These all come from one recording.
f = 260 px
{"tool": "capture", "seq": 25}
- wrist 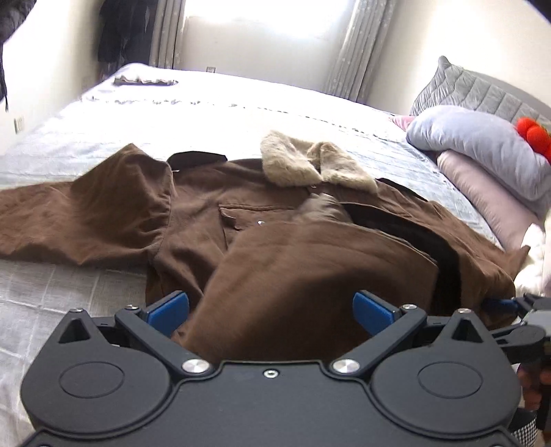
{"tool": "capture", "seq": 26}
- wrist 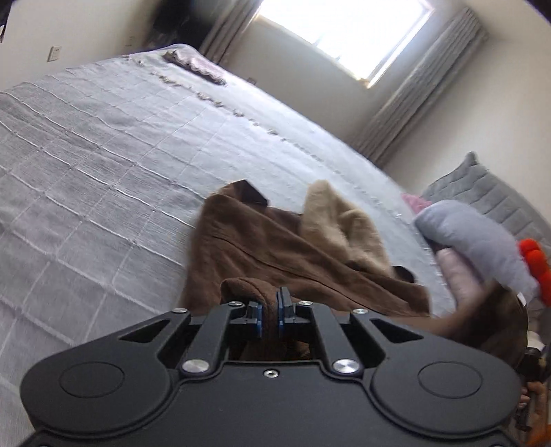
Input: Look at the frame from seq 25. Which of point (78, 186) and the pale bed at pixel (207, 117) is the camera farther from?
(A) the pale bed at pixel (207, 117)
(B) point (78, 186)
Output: (A)
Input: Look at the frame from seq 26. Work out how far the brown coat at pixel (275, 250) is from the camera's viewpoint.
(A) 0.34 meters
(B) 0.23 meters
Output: (A)
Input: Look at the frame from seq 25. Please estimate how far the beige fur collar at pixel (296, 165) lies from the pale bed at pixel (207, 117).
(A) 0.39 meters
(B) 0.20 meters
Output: (A)
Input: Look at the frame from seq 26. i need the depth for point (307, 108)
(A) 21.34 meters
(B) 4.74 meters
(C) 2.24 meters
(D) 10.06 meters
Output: (C)
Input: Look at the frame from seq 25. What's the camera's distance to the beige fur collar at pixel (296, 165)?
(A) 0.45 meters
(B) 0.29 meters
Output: (A)
